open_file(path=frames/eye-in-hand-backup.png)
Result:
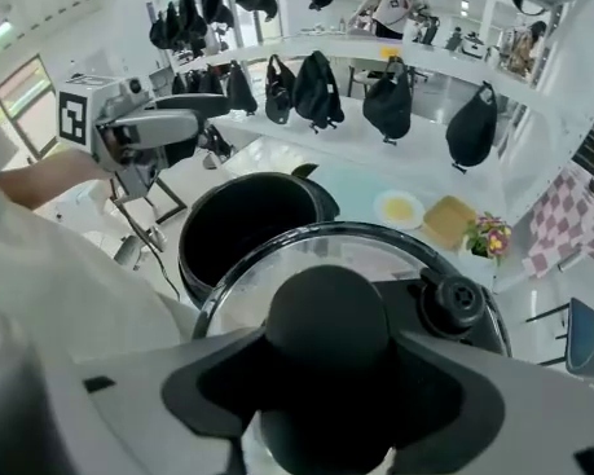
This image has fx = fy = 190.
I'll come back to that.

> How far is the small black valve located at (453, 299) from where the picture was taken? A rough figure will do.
It's roughly 4 in from the lens.
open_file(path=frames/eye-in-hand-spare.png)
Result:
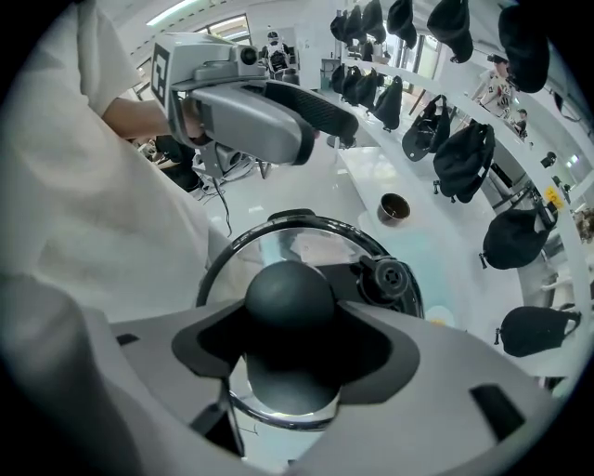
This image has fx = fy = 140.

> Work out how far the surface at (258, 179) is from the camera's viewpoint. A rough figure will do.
Close to 58 in.
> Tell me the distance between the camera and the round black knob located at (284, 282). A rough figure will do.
I'd estimate 4 in.
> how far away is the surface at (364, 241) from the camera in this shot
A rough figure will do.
Maybe 6 in.
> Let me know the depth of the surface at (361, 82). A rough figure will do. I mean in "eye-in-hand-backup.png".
49 in from the camera.
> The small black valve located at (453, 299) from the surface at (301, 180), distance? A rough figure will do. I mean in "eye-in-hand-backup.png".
Somewhere around 11 in.
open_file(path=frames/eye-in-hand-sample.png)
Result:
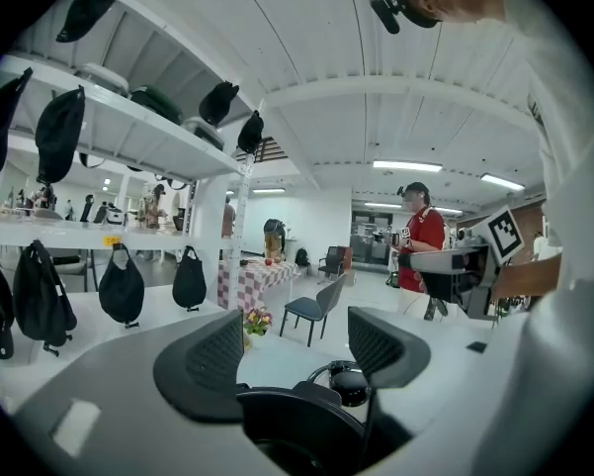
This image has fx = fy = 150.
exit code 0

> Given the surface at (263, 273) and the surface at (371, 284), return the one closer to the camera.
The closer one is the surface at (263, 273).
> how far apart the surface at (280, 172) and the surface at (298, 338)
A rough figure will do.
I get 145 in.
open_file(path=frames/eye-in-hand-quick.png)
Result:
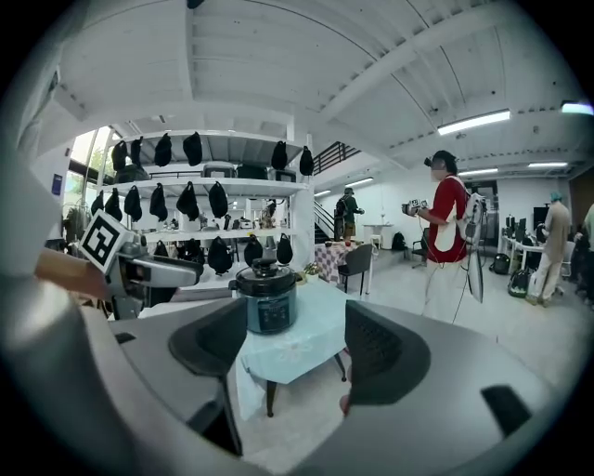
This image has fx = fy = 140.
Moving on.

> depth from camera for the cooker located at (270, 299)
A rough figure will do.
Roughly 18 in from the viewpoint.
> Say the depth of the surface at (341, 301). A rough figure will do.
I'd estimate 28 in.
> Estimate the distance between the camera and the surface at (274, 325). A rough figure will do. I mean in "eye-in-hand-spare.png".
Maybe 3 in.
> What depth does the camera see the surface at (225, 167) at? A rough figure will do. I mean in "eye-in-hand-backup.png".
About 64 in.
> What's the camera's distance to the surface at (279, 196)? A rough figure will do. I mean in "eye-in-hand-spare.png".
Close to 53 in.
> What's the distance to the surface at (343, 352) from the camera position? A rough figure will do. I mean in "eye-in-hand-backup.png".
Estimated at 3 in.
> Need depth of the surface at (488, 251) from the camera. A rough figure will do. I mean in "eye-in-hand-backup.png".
The camera is 12 in from the surface at (488, 251).
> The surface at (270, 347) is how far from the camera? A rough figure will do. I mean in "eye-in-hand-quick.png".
Roughly 16 in from the viewpoint.
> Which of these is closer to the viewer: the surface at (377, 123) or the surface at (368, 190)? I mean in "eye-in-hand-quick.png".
The nearer one is the surface at (377, 123).
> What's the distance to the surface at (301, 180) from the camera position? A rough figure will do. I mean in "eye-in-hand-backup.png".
Approximately 13 in.
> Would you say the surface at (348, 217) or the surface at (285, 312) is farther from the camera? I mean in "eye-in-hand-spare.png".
Probably the surface at (348, 217).
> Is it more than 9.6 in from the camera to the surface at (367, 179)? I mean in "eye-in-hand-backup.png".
yes
